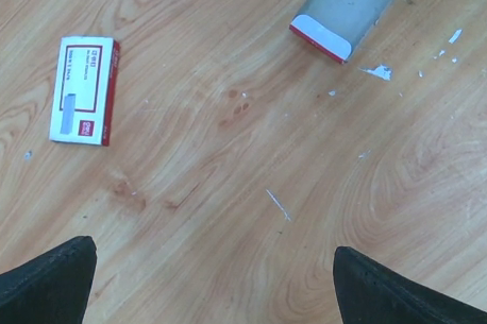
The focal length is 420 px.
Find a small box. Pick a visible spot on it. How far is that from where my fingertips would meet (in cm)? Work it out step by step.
Where the fingertips would meet: pixel (211, 251), depth: about 14.9 cm
Small box: pixel (87, 60), depth: about 26.3 cm
Ahead = object depth - fingertip depth = 26.3 - 14.9 = 11.4 cm
Right of the fingertips: about -8.0 cm
Down from the fingertips: about -10.7 cm
Total distance = sqrt(ahead^2 + right^2 + down^2) = sqrt(11.4^2 + (-8.0)^2 + (-10.7)^2) = 17.6 cm
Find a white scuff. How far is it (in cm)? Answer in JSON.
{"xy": [383, 70], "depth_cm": 23.2}
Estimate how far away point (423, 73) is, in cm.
22.7
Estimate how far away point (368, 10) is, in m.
0.235
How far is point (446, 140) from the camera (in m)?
0.222
